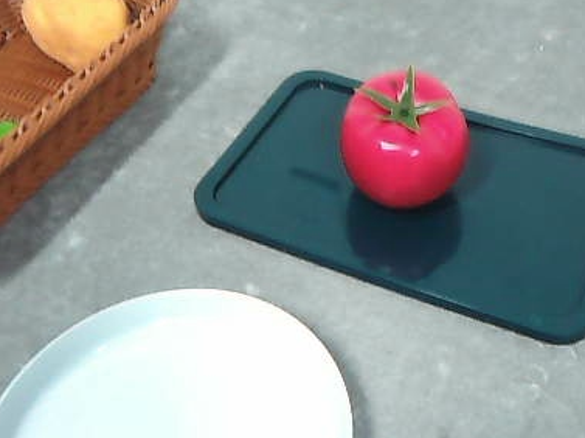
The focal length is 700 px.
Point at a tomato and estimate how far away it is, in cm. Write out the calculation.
Location: (402, 139)
Endpoints: (378, 77), (428, 201)
Apparent size = √((428 − 378)² + (201 − 77)²) = 134 px
True size ≈ 8.0 cm
Depth = focal length × true size ÷ apparent size = 700 × 8.0 ÷ 134 = 41.8 cm
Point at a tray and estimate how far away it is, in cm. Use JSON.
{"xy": [520, 247], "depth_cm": 42.6}
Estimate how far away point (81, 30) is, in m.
0.482
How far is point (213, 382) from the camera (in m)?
0.379
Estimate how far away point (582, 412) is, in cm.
36.4
